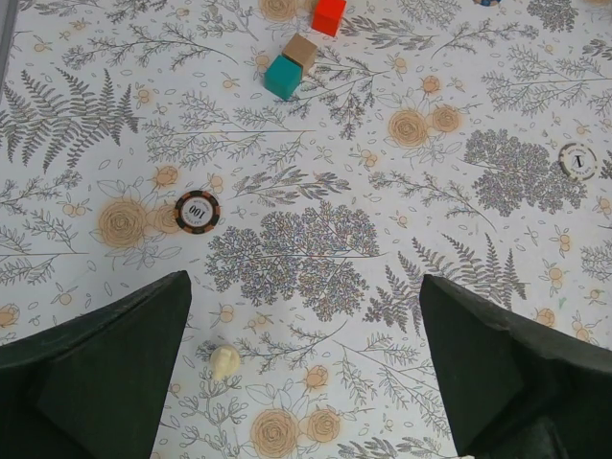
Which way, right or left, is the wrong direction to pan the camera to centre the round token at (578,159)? left
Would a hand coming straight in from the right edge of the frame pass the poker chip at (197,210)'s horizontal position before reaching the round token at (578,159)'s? no
